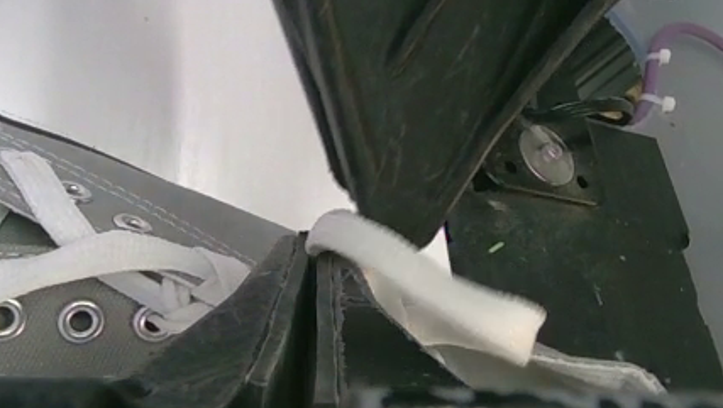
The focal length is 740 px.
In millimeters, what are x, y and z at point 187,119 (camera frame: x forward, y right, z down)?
(246, -59, -29)

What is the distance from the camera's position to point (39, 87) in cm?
22.4

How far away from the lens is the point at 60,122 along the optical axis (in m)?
0.223

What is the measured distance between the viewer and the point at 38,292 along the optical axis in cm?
15.1

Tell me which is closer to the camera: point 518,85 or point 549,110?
point 518,85

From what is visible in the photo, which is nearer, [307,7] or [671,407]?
[671,407]

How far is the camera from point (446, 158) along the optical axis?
0.127m

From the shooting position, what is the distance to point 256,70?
0.887ft

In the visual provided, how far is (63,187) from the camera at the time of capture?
0.161 meters

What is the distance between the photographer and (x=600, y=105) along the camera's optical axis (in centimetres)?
35.9

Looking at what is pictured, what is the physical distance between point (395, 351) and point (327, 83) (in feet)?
0.153

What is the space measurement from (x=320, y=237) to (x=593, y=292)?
0.202 m

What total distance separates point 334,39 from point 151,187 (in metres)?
0.089

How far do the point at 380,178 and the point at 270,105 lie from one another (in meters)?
0.149

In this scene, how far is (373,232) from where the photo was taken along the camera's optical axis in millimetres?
126

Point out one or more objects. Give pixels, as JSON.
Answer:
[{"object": "lace", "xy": [449, 302]}]

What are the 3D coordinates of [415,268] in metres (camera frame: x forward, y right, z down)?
(0.122, 0.009, 0.010)
